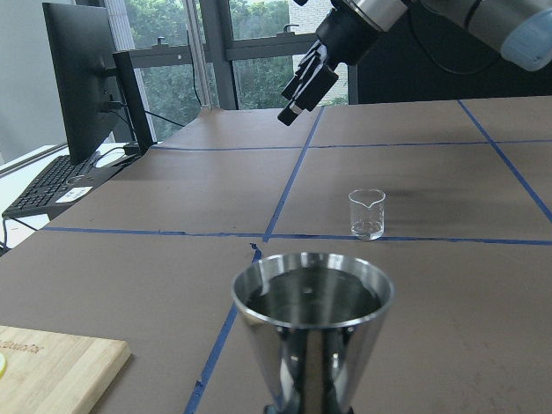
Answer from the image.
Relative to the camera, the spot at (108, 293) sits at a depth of 515 mm.
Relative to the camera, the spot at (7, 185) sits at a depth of 1209 mm.
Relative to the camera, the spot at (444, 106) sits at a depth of 1166 mm.
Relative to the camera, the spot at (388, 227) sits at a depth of 595 mm.
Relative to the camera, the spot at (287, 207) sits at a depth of 684 mm.
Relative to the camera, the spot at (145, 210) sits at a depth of 729 mm.
